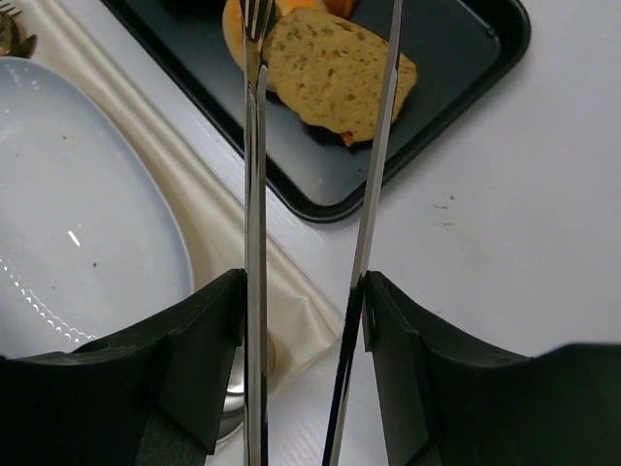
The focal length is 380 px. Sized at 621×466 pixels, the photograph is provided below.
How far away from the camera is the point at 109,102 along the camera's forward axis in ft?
1.082

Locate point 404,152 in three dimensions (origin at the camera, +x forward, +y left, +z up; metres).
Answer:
(0.300, -0.067, 0.061)

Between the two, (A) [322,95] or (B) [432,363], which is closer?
(B) [432,363]

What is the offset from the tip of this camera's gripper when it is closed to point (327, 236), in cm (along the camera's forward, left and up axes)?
(16.4, -1.3, 1.4)

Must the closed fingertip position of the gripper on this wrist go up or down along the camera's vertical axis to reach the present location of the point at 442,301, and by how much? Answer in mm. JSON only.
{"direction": "down", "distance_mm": 37}

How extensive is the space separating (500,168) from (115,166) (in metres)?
0.320

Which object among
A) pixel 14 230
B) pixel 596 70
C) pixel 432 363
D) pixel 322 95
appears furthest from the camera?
pixel 14 230

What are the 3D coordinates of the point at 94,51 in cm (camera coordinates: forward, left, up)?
(34.7, 20.7, 16.4)

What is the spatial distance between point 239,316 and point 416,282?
194 millimetres

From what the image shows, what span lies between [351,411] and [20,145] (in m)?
0.374

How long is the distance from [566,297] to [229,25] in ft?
1.105

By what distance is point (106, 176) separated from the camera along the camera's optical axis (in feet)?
1.081

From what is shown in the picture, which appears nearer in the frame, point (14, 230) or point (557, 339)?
point (557, 339)

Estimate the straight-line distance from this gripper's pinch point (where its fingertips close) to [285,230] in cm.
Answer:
17.1

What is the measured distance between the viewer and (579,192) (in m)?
0.294

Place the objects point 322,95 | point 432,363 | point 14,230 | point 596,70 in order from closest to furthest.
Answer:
point 432,363 → point 322,95 → point 596,70 → point 14,230

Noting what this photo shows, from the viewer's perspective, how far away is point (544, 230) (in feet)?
0.966

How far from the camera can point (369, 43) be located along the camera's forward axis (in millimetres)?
272

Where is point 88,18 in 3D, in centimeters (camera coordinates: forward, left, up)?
(35.7, 21.8, 20.0)

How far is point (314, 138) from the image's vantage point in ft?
1.055

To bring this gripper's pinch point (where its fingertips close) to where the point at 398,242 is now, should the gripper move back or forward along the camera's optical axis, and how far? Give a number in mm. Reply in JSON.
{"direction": "forward", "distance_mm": 158}

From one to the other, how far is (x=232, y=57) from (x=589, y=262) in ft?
1.110

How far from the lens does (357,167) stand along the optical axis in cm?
31.5

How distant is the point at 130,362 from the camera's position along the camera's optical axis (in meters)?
0.064

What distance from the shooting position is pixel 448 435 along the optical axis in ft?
0.200

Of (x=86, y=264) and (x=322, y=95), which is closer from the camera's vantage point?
(x=322, y=95)

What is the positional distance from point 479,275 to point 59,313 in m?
0.353
